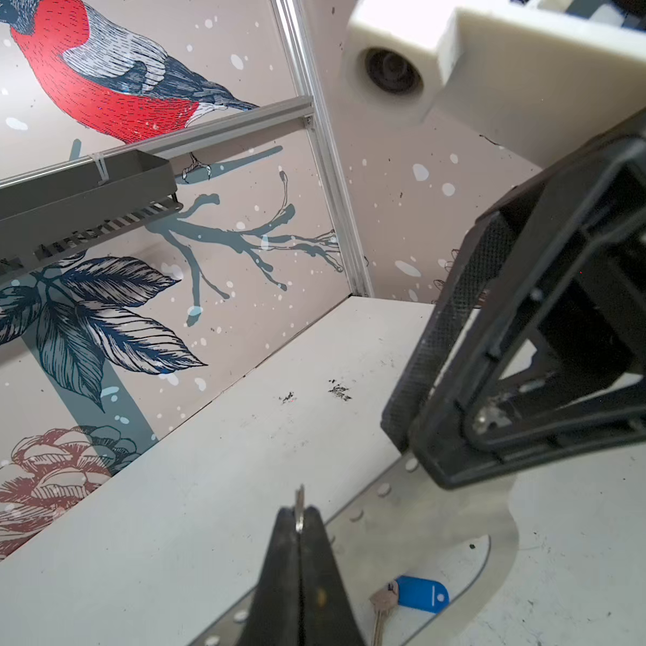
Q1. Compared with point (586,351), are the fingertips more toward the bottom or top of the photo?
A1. bottom

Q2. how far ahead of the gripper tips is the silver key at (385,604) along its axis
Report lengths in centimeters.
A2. 10.8 centimeters

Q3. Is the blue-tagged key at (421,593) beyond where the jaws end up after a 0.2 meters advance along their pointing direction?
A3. no

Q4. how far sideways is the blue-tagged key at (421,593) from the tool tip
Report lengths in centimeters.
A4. right: 10.7 centimeters

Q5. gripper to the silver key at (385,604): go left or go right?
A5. right

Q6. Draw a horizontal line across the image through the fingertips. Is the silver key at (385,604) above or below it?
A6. below

